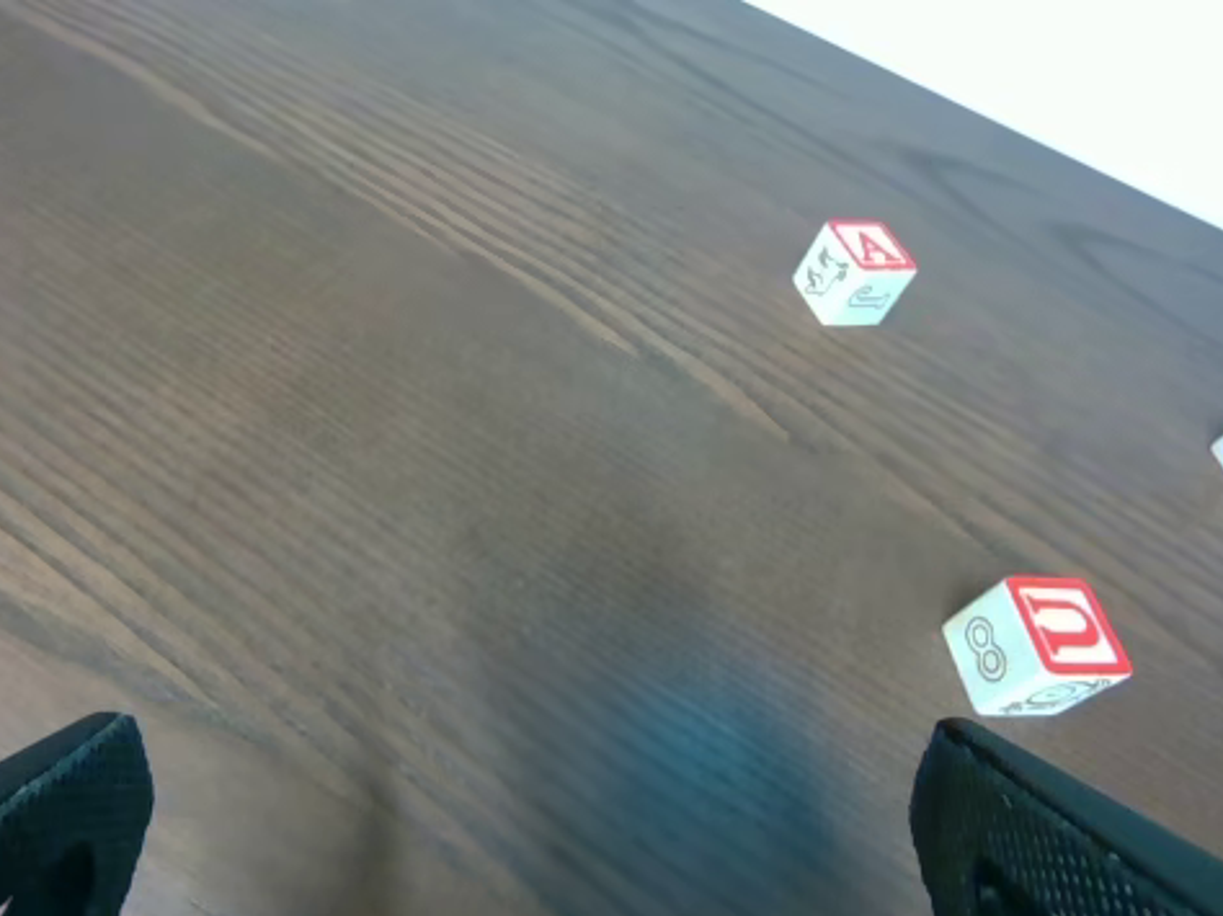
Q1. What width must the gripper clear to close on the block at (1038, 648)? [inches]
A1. 1.7 inches

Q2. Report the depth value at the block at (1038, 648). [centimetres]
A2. 22.9 centimetres

